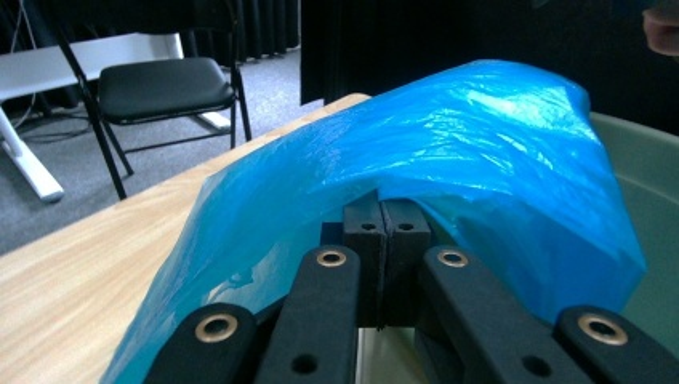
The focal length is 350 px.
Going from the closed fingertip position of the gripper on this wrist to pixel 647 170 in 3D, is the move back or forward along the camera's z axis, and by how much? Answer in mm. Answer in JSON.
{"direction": "forward", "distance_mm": 93}

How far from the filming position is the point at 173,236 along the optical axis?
1.232ft

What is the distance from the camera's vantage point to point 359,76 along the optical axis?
4.887 feet

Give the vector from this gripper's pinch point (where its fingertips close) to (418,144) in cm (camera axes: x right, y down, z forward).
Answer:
(1.6, -2.3, 0.1)

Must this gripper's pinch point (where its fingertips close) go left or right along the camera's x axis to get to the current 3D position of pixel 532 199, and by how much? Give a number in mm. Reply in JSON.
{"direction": "right", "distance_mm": 45}

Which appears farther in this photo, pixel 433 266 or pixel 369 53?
pixel 369 53

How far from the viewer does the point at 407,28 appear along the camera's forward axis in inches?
47.95

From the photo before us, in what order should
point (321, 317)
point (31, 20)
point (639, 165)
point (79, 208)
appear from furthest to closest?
point (31, 20) > point (79, 208) > point (639, 165) > point (321, 317)

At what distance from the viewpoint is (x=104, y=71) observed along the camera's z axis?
111.7cm

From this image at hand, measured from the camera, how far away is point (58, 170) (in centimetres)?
140.7

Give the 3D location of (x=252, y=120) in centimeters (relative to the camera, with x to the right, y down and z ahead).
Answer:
(-45.2, -37.2, 180.0)

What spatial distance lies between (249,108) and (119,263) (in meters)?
1.683

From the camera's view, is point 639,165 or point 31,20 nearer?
point 639,165

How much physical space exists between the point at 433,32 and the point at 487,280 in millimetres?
1228

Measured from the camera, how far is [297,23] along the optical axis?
8.201ft

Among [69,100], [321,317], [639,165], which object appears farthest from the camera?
[69,100]

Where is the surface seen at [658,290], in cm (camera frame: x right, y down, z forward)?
(19.4, 5.9, 20.9)

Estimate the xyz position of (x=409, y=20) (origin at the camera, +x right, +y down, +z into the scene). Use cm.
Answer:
(24.0, -59.5, 119.4)

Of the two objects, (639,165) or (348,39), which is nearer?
(639,165)

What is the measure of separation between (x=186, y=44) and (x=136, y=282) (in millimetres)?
2033

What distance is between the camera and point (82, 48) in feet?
4.788

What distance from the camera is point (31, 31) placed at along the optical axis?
4.838 feet

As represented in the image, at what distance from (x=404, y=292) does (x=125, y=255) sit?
0.358 meters

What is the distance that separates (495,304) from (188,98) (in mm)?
1102

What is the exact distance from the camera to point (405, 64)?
128.2 cm

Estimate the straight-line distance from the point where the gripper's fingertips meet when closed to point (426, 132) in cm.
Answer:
3.7

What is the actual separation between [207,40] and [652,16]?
2280mm
